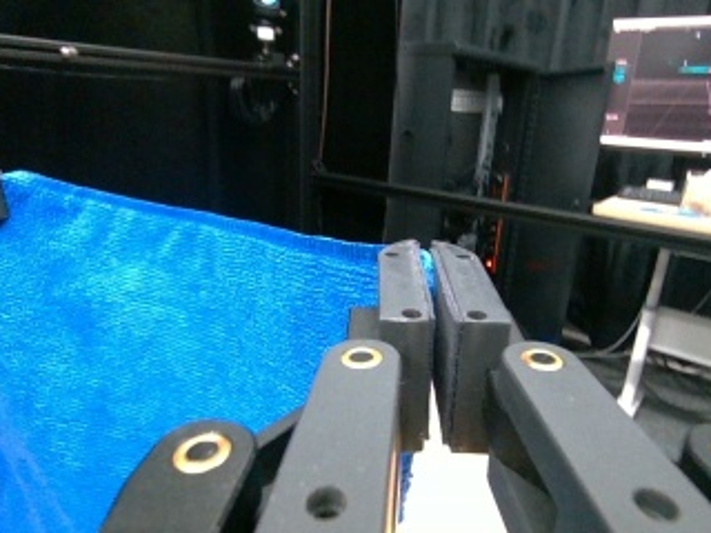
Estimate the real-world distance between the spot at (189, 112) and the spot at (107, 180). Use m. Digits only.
0.29
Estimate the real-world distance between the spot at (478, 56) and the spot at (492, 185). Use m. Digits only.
0.68
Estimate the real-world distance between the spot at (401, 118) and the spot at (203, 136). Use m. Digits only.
0.60
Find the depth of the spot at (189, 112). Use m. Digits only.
1.33
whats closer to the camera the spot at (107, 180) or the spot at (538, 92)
spot at (107, 180)
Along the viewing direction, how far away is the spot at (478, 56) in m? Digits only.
1.53
